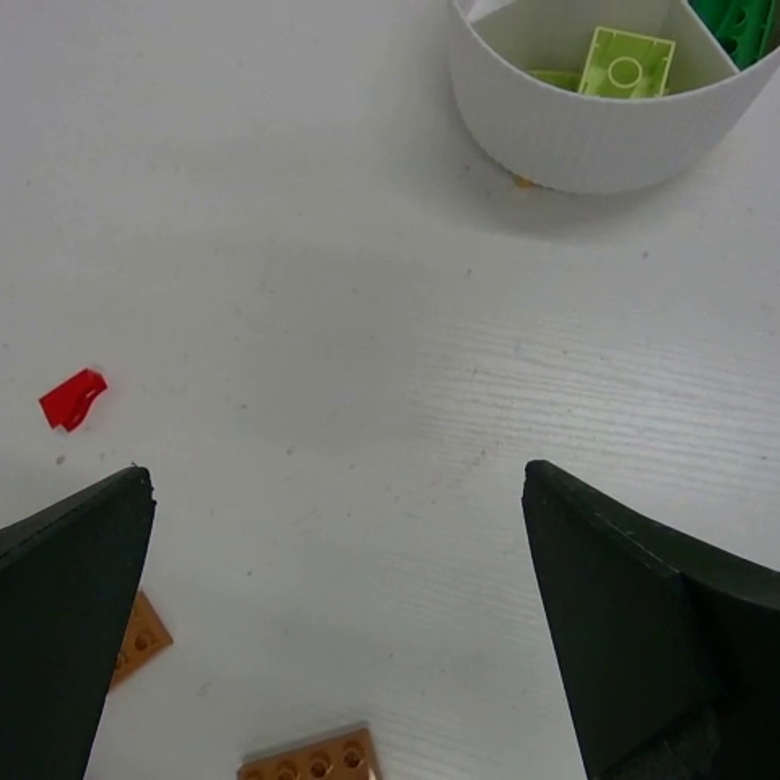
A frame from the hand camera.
**Question:** If the image is cropped to the columns between its right edge and the green lego at column 628, row 64's center, is the small red lego at column 65, row 405's center inside the crop?
1) yes
2) no
**Answer:** 2)

**Question:** With a horizontal ruler's zero at the left edge of the photo, which has the larger reading, the green lego at column 628, row 64 or the small red lego at column 65, row 405?
1) the green lego
2) the small red lego
**Answer:** 1)

